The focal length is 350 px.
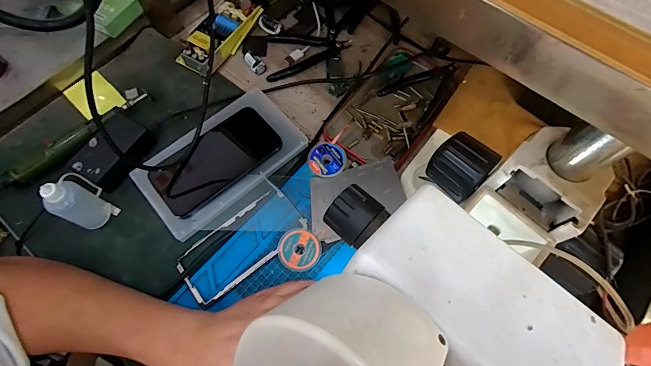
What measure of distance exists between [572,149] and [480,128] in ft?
0.701

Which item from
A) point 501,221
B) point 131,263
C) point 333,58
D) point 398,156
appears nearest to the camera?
point 501,221

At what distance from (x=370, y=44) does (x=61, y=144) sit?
16.62 inches

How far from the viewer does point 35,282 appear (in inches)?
12.72

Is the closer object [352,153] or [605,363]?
[605,363]

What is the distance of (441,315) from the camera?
0.133 meters

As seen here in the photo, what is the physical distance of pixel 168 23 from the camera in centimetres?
52.6

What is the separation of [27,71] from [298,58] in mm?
353

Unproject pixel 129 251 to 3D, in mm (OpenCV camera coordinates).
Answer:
(-215, 76, 388)

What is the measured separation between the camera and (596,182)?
239 millimetres

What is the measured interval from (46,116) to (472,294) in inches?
21.53

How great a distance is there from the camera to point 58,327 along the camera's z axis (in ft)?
1.009

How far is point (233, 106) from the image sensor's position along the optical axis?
1.413 ft

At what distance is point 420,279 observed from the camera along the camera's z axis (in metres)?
0.141

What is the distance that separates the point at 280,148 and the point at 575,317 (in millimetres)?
330

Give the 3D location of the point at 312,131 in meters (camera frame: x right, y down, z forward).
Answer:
(-0.017, -0.068, 0.460)

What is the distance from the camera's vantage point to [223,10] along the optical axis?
0.503 m

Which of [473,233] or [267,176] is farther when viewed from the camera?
[267,176]

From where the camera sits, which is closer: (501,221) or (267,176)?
(501,221)

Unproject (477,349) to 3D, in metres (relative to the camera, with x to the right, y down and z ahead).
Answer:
(0.055, 0.061, 0.128)

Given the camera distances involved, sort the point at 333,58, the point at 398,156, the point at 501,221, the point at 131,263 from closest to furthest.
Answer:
the point at 501,221
the point at 131,263
the point at 398,156
the point at 333,58

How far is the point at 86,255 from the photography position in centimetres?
37.9

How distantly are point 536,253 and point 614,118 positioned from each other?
116 millimetres
